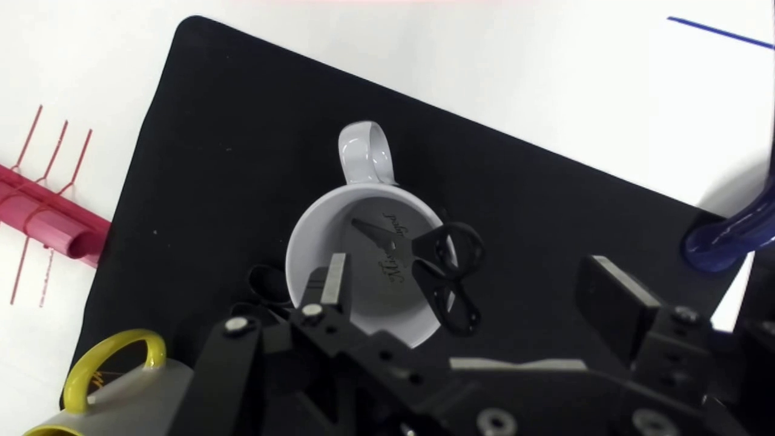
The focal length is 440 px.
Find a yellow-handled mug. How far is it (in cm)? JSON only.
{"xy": [130, 409], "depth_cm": 29.9}
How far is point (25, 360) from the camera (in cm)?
39.8
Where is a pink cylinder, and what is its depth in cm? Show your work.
Pixel: (52, 229)
Edges: (37, 240), (53, 210)
Size in the image = sqrt((53 - 37)^2 + (240 - 210)^2) = 34 px
Actual size: about 2.6 cm
Depth = focal length * actual size / size in the image = 440 * 2.6 / 34 = 33.6 cm
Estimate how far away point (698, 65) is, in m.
0.278
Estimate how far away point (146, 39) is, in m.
0.358
